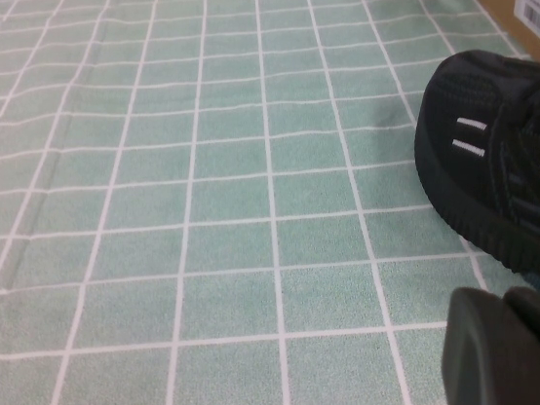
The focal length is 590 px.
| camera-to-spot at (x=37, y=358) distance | 10.4 inches. |
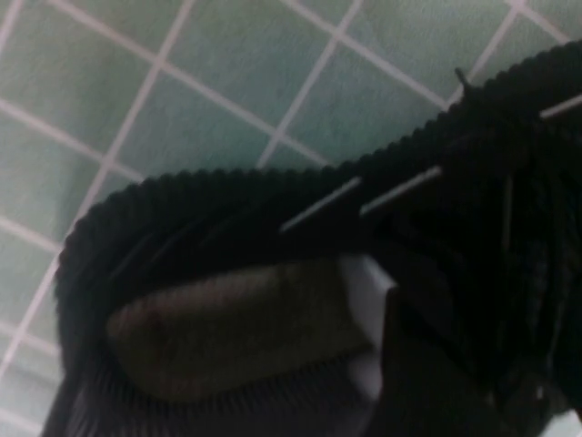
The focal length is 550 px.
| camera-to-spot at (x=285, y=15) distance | 7.3 inches. |
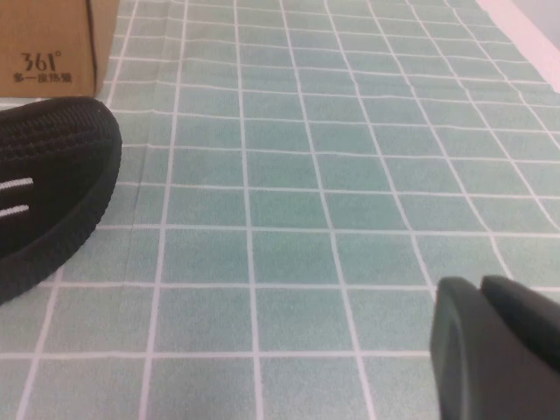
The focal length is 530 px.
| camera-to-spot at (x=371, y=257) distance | 12.0 inches. |
